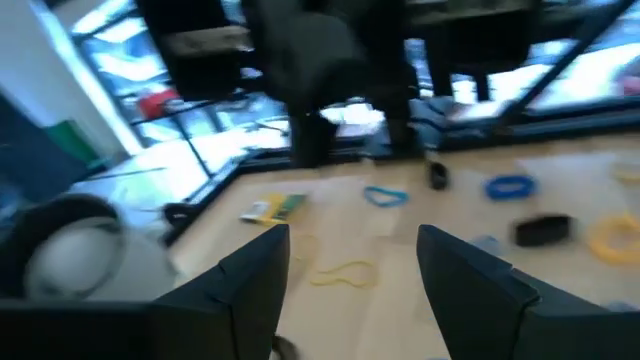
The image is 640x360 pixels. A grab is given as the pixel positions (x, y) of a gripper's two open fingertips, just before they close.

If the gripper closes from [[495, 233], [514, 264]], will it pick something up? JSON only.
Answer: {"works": false, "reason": "misses"}

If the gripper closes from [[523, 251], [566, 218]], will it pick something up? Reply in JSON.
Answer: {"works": false, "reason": "slips"}

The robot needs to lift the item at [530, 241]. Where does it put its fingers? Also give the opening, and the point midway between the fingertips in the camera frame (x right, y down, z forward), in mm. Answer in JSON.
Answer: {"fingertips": [[496, 239], [591, 228]], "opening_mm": 84, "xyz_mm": [219, 51, 321]}

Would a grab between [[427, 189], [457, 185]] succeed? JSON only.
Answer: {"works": false, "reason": "slips"}

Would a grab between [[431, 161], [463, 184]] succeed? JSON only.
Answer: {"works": false, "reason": "slips"}

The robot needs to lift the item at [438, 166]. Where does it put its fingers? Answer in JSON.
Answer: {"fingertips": [[421, 180], [455, 173]]}

